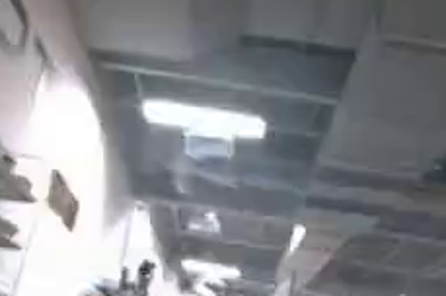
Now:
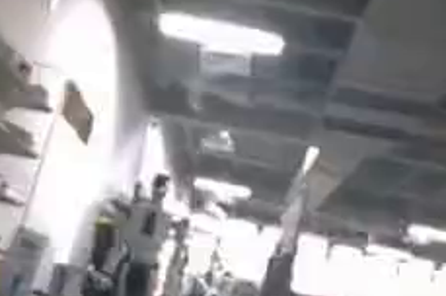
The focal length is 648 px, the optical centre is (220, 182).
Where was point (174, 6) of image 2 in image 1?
[157, 94]
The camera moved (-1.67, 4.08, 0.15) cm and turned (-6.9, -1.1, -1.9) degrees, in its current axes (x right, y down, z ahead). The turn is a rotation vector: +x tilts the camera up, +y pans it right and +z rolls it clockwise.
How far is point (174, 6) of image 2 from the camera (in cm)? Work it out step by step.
Same point in image 1: (157, 94)
Lens distortion: small
With the camera's turn undone = (157, 94) rotated by (6.9, 1.1, 1.9) degrees = (173, 11)
Parallax in y = 11 - 6 = 5 px, too small to triangulate
Estimated depth ≈ 631.3 cm
